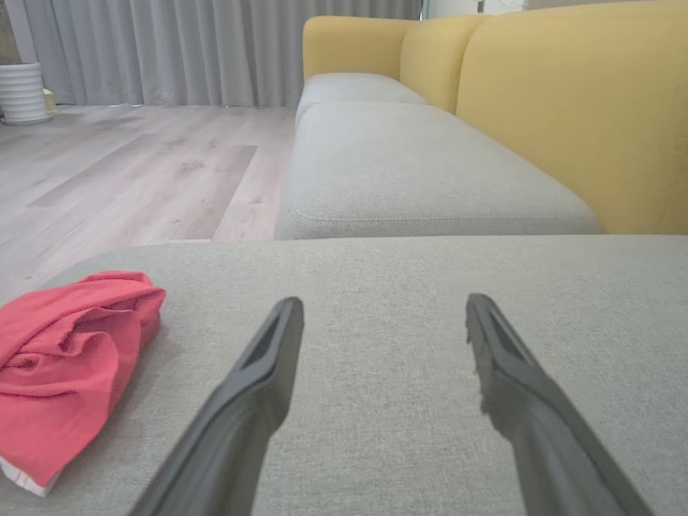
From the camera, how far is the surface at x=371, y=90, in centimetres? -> 191.1 centimetres
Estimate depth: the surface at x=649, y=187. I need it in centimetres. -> 64.0 centimetres
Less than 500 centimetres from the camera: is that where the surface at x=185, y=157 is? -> yes
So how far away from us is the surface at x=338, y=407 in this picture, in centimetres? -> 26.2 centimetres
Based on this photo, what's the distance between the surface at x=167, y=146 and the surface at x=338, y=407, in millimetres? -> 2458 millimetres
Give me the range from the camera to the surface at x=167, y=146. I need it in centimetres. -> 240.3 centimetres
